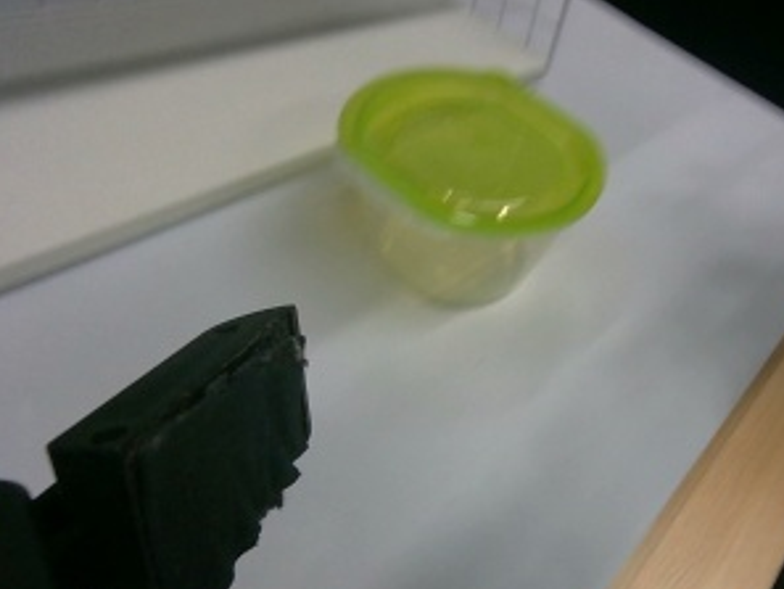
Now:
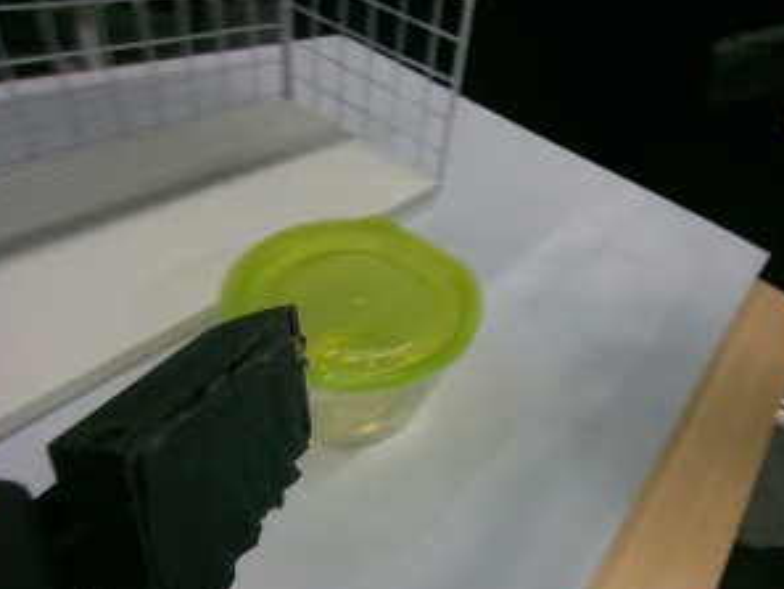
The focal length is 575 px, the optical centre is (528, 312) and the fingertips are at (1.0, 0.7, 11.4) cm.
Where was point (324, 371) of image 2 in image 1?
[439, 211]
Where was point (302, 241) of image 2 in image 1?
[420, 87]
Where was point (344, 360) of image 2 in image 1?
[459, 205]
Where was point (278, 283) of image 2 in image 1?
[394, 130]
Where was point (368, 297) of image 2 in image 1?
[486, 148]
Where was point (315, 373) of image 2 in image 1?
[430, 212]
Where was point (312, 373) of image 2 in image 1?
[427, 212]
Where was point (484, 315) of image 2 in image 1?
[605, 186]
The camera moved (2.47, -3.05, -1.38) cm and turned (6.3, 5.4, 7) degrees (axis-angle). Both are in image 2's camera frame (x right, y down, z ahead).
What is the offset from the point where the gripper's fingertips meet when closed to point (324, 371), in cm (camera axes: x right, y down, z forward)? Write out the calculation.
In image 1: (439, 211)
Lens distortion: small
Without the rotation = (439, 211) rotated by (-6.3, -5.4, -7) degrees = (376, 289)
Parallax in y = 289 − 371 = -82 px
Pixels from centre = 289 − 312 = -23 px
Depth = (focal length × move down − pixels from centre × move ahead) / parallax = (575 × (-3.05) − (-23) × (-1.38)) / (-82) = (-1753.75 − 31.74) / (-82) = -1785.49 / (-82) = 21.8 cm
Right of the camera = (x − centre x) × depth / focal length = (324 − 528) × 21.8 / 575 = -7.7 cm
Down from the camera = (y − centre y) × depth / focal length = (371 − 312) × 21.8 / 575 = 2.2 cm
From the fingertips = (right, down, depth) − fingertips = (-7.7, 2.2, 21.8) − (1.0, 0.7, 11.4) = (-8.7, 1.5, 10.4) cm
Would the fingertips close on that exact spot? no
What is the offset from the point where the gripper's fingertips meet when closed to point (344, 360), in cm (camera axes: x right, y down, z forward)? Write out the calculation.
In image 1: (459, 205)
Lens distortion: small
Without the rotation = (459, 205) rotated by (-6.3, -5.4, -7) degrees = (396, 281)
Parallax in y = 281 − 360 = -79 px
Pixels from centre = 281 − 312 = -31 px
Depth = (focal length × move down − pixels from centre × move ahead) / parallax = (575 × (-3.05) − (-31) × (-1.38)) / (-79) = (-1753.75 − 42.78) / (-79) = -1796.53 / (-79) = 22.7 cm
Right of the camera = (x − centre x) × depth / focal length = (344 − 528) × 22.7 / 575 = -7.3 cm
Down from the camera = (y − centre y) × depth / focal length = (360 − 312) × 22.7 / 575 = 1.9 cm
From the fingertips = (right, down, depth) − fingertips = (-7.3, 1.9, 22.7) − (1.0, 0.7, 11.4) = (-8.3, 1.2, 11.3) cm
Would the fingertips close on that exact spot? no
